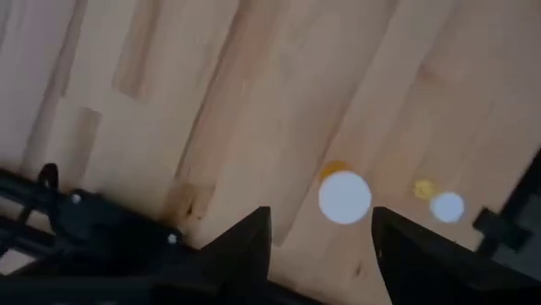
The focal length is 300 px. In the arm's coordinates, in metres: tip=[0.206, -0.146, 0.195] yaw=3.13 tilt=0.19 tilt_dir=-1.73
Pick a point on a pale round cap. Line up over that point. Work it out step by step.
Pale round cap: at (447, 204)
Where the gripper would land: (302, 157)
Error right in the picture: about 0.121 m
Error up in the picture: about -0.034 m
Picture right, in the arm's axes = (cos(yaw), sin(yaw)) = (cos(3.13), sin(3.13)) = (-1.000, 0.012)
Picture up, in the arm's axes = (-sin(yaw), cos(yaw)) = (-0.012, -1.000)
Move = error right * picture right + error up * picture up = 0.121 * (-1.000, 0.012) + (-0.034) * (-0.012, -1.000) = (-0.121, 0.035) m
Target = tip + move = (0.206, -0.146) + (-0.121, 0.035) = (0.085, -0.111) m
Distance to move = sqrt((-0.121)^2 + 0.035^2) = 0.126 m
Lined up already (within 0.02 m)? 0.126 >= 0.02, so no
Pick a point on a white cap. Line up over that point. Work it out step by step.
White cap: at (344, 191)
Where the gripper would land: (302, 157)
Error right in the picture: about 0.032 m
Error up in the picture: about -0.021 m
Picture right, in the arm's axes = (cos(yaw), sin(yaw)) = (cos(3.13), sin(3.13)) = (-1.000, 0.012)
Picture up, in the arm's axes = (-sin(yaw), cos(yaw)) = (-0.012, -1.000)
Move = error right * picture right + error up * picture up = 0.032 * (-1.000, 0.012) + (-0.021) * (-0.012, -1.000) = (-0.032, 0.021) m
Target = tip + move = (0.206, -0.146) + (-0.032, 0.021) = (0.174, -0.125) m
Distance to move = sqrt((-0.032)^2 + 0.021^2) = 0.038 m
Lined up already (within 0.02 m)? 0.038 >= 0.02, so no
